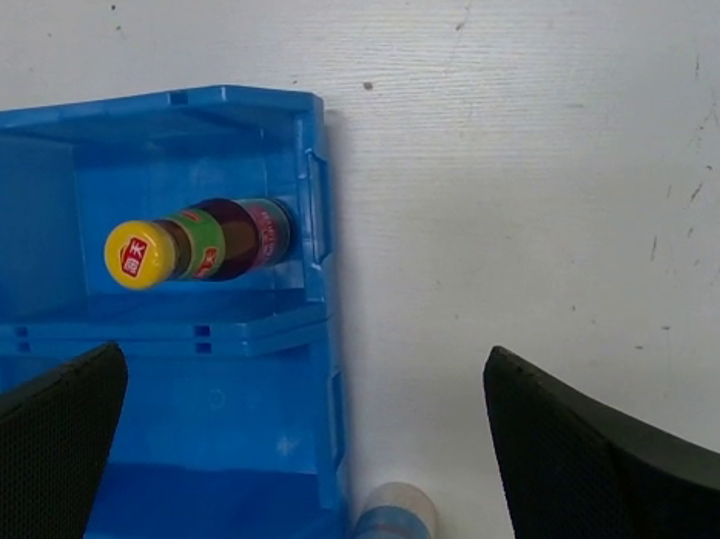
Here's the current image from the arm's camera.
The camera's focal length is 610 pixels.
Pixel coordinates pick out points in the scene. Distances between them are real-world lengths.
distance from the point at (34, 8) to the point at (327, 204)	30.1 centimeters.
the point at (611, 225) observed depth	42.5 centimeters.
range the point at (487, 125) to the point at (28, 276)	35.3 centimeters.
lens-to-point at (565, 97) distance	42.0 centimeters.
the point at (28, 276) depth estimate	43.6 centimeters.
